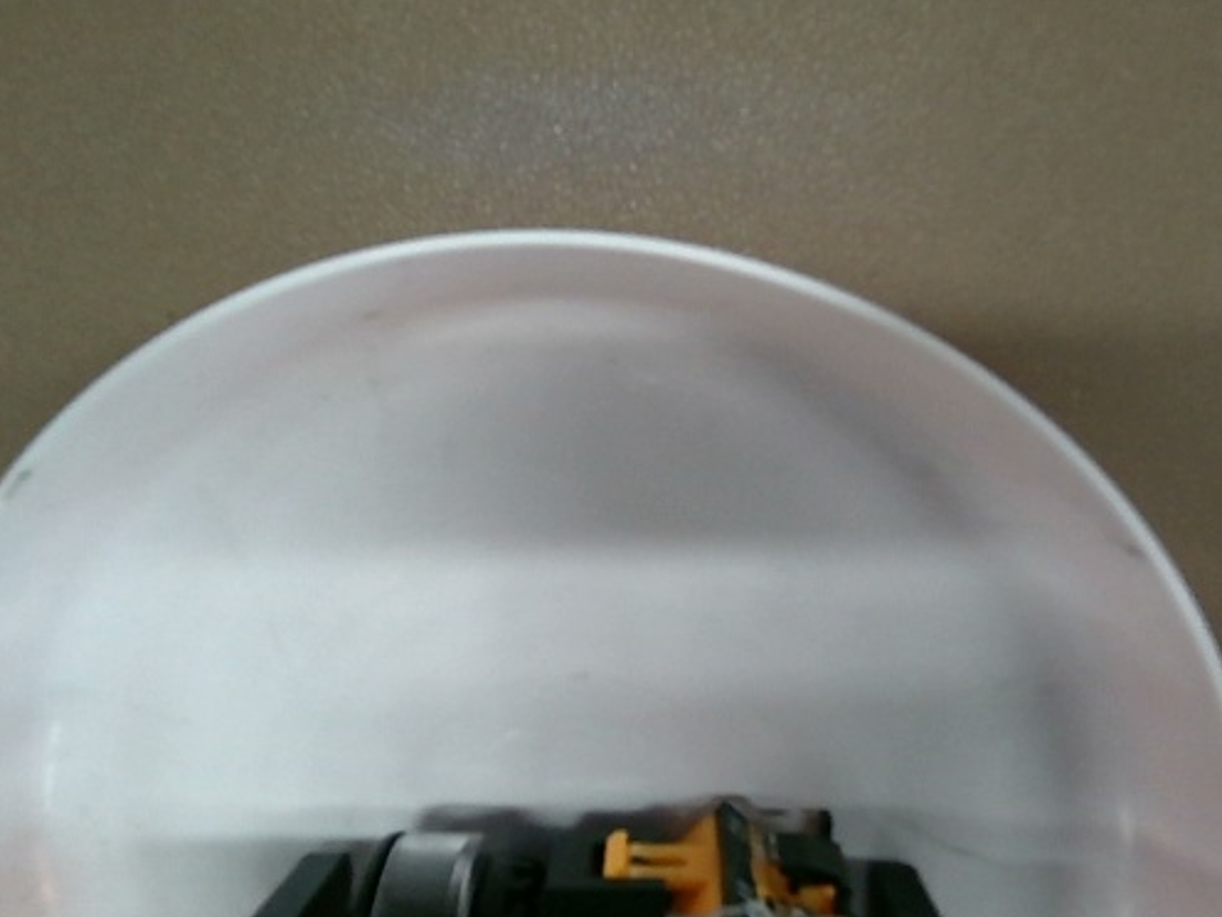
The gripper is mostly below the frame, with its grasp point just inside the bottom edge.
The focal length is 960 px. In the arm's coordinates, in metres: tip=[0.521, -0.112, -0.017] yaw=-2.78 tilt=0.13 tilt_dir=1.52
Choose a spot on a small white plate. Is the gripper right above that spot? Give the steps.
Small white plate: pixel (538, 521)
Where the gripper would land: (615, 891)
Offset right in the image ≈ -0.007 m
Offset up in the image ≈ 0.068 m
Image right, in the arm's axes = (cos(yaw), sin(yaw)) = (cos(-2.78), sin(-2.78)) = (-0.935, -0.354)
Image up, in the arm's axes = (-sin(yaw), cos(yaw)) = (0.354, -0.935)
Move = offset right · image right + offset up · image up = -0.007 · (-0.935, -0.354) + 0.068 · (0.354, -0.935) = (0.031, -0.061) m
Target = tip + move = (0.521, -0.112) + (0.031, -0.061) = (0.552, -0.173) m
Length of the move = √(0.031² + (-0.061)²) = 0.068 m
Lined up (within 0.02 m)? 0.068 ≥ 0.02, so no
